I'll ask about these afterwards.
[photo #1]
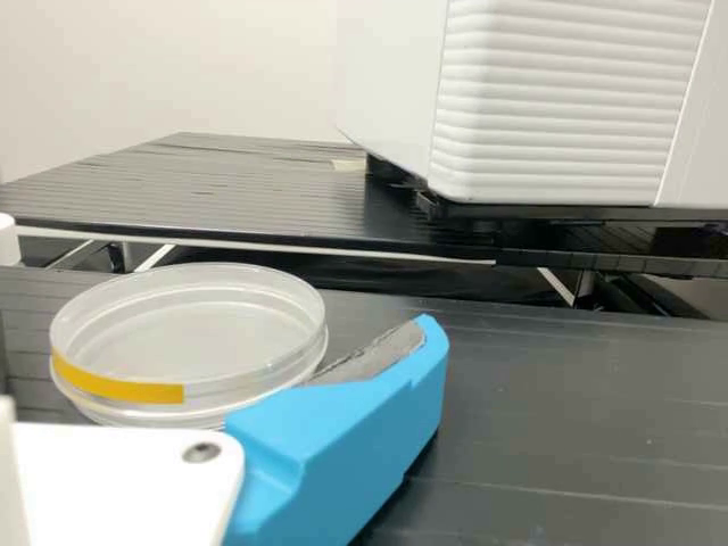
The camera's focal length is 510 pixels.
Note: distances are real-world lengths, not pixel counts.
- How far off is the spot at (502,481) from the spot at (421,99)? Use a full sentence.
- A straight line from the spot at (421,99) to the spot at (502,481) would be 235mm long.
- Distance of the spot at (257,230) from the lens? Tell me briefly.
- The spot at (257,230) is at a depth of 347mm.
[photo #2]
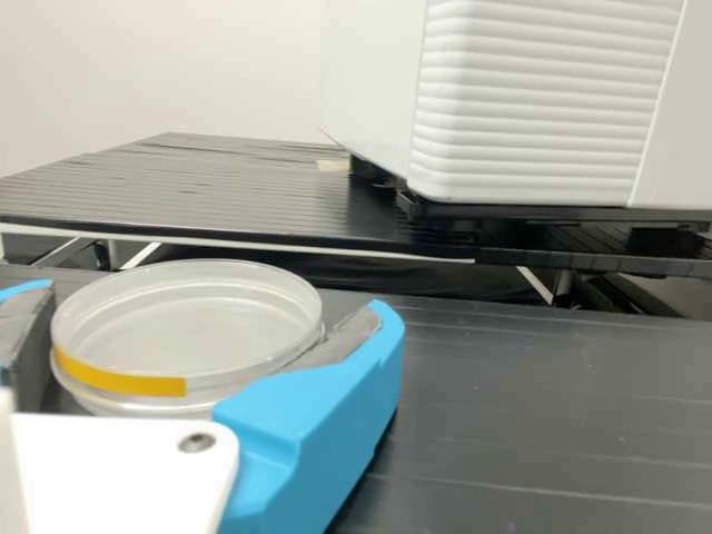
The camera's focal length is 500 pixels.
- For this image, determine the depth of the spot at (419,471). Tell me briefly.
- The spot at (419,471) lies at roughly 139mm from the camera.
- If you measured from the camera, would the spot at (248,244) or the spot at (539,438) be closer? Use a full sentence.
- When the spot at (248,244) and the spot at (539,438) are compared by distance to the camera, the closer is the spot at (539,438).
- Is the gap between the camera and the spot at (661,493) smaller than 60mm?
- no
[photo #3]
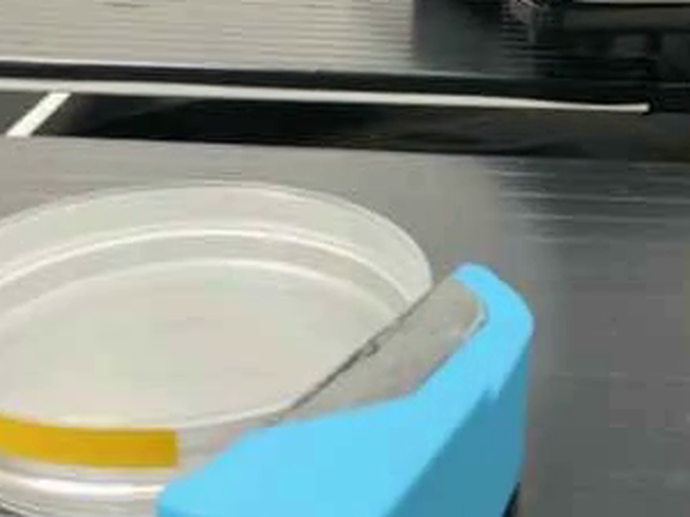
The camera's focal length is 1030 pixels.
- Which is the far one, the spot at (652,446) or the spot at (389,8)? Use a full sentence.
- For the spot at (652,446) versus the spot at (389,8), the deeper object is the spot at (389,8).
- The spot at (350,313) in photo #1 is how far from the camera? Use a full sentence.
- Seen from the camera, the spot at (350,313) in photo #1 lies at a depth of 238mm.
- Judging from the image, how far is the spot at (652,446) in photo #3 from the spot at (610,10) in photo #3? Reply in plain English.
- Straight-line distance, the spot at (652,446) in photo #3 to the spot at (610,10) in photo #3: 216mm.
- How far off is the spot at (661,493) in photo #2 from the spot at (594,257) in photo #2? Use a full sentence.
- The spot at (594,257) in photo #2 and the spot at (661,493) in photo #2 are 231mm apart.
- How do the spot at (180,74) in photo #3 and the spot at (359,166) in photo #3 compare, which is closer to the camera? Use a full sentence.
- Between the spot at (180,74) in photo #3 and the spot at (359,166) in photo #3, the lens is nearest to the spot at (359,166) in photo #3.
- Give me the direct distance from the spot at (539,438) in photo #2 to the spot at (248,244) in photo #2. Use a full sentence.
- From the spot at (539,438) in photo #2 to the spot at (248,244) in photo #2 it is 238mm.
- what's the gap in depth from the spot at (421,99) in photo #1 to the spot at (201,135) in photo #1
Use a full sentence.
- Subtracting the depth of the spot at (421,99) in photo #1 from that of the spot at (201,135) in photo #1 gives 489mm.
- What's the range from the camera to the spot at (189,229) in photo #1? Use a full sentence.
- From the lens, the spot at (189,229) in photo #1 is about 342mm away.
